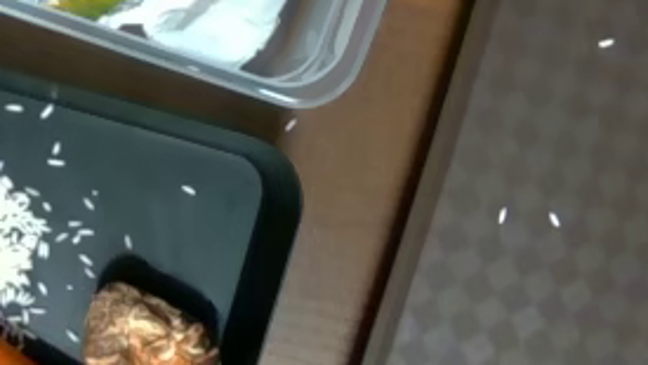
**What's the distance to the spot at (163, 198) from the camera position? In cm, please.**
I'd estimate 31.8 cm.

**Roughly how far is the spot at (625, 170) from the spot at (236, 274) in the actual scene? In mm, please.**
It's about 176 mm.

